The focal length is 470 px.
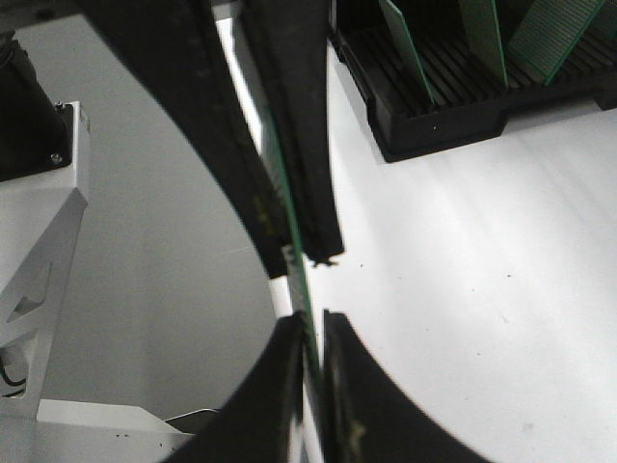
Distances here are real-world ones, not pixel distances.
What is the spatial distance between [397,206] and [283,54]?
25.6 cm

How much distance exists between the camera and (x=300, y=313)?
117 millimetres

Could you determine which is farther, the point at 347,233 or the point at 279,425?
the point at 347,233

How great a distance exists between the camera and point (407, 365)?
27.1 cm

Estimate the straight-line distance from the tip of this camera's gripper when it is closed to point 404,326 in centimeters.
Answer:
18.0

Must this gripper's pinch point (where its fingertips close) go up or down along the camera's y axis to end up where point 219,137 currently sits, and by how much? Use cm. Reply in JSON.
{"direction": "up", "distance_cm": 4.9}

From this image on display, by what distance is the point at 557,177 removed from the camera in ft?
1.128

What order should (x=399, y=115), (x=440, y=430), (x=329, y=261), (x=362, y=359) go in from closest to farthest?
1. (x=440, y=430)
2. (x=362, y=359)
3. (x=329, y=261)
4. (x=399, y=115)

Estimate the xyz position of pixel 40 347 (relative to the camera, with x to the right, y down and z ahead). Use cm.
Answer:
(-22.5, 10.8, 40.8)

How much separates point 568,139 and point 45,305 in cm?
43.5

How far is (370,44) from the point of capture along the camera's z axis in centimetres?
42.0

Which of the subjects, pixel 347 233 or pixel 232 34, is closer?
pixel 232 34

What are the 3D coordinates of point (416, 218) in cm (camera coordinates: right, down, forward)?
(7.8, -0.1, 33.3)

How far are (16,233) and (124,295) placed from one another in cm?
77.7

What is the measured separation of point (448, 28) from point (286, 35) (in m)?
0.376

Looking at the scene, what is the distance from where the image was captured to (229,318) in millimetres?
1041

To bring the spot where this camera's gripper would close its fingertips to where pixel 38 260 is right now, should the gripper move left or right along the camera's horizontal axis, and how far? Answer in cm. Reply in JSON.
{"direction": "left", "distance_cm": 20.7}

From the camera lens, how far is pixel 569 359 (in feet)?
0.869

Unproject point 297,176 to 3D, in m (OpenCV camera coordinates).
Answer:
(-0.002, -0.010, 0.107)

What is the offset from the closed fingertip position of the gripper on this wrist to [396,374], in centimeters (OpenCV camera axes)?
(4.8, 5.5, 15.1)

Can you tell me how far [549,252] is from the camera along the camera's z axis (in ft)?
1.008

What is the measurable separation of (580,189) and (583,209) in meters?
0.018

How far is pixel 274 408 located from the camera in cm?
7.5

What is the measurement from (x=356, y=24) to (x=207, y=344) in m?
0.763

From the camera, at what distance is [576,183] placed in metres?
0.339

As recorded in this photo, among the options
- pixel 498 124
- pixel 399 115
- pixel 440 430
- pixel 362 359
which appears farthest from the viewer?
pixel 498 124

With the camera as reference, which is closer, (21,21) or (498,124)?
(21,21)
